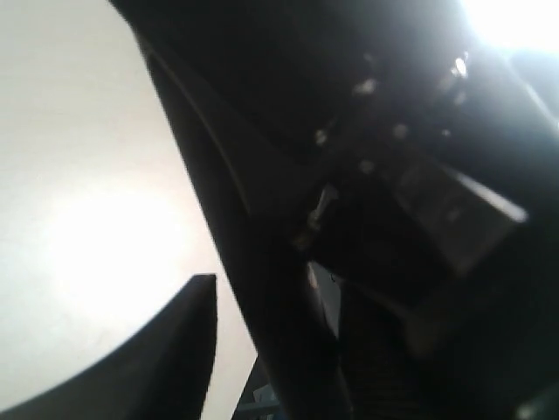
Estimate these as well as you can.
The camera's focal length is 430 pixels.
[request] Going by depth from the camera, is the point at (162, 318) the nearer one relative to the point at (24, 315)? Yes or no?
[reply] Yes
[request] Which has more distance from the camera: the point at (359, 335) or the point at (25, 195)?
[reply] Between the point at (25, 195) and the point at (359, 335), the object deeper in the scene is the point at (25, 195).
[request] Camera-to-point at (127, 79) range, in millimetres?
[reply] As far as I can tell, the point at (127, 79) is 604 millimeters from the camera.
